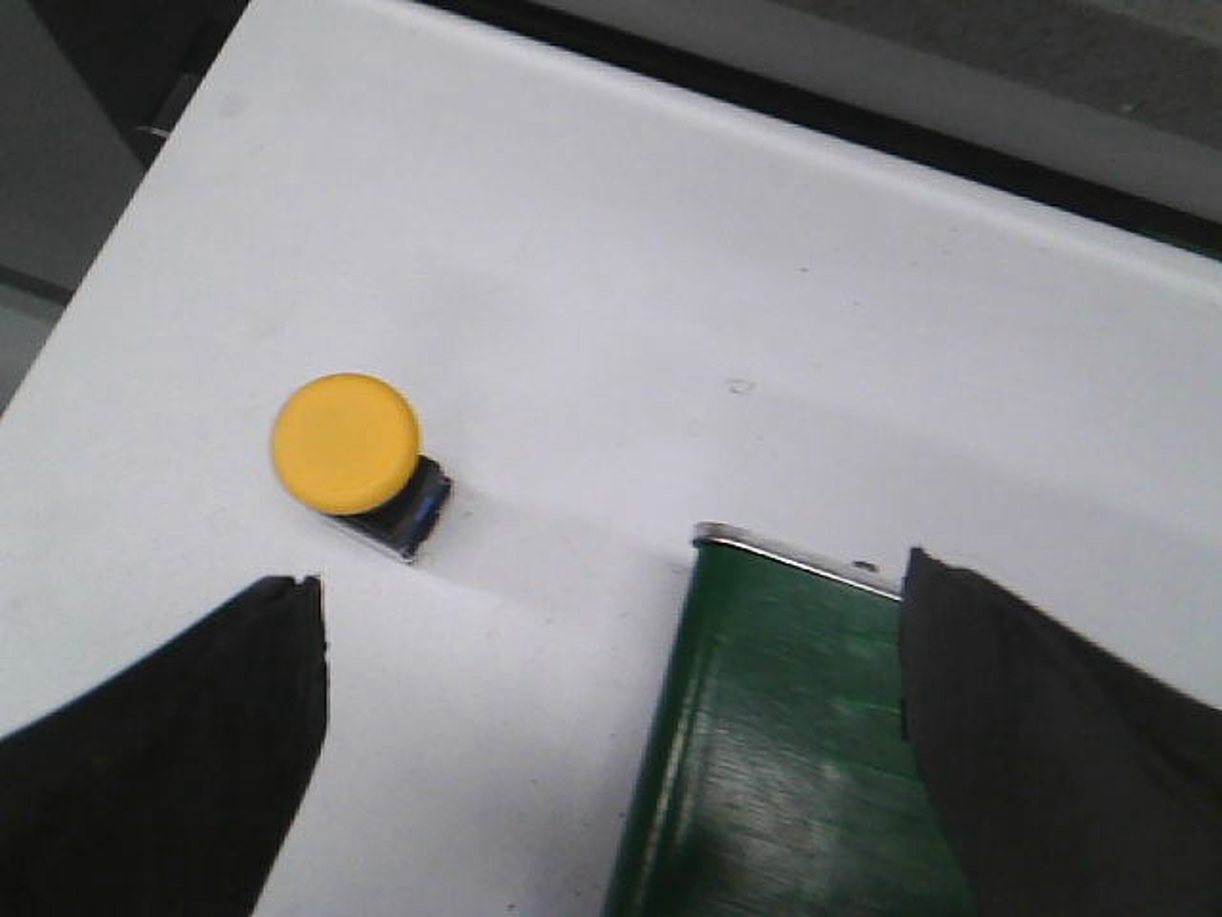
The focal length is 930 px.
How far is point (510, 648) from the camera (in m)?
0.300
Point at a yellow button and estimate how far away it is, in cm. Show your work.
Position in the image: (346, 438)
Edge pixels: (272, 443), (419, 443)
Size in pixels = 419 − 272 = 147 px
Physical size ≈ 3.7 cm
Depth = focal length × physical size ÷ size in pixels = 930 × 3.7 ÷ 147 = 23.4 cm
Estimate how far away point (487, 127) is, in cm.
36.9
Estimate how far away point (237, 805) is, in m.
0.088
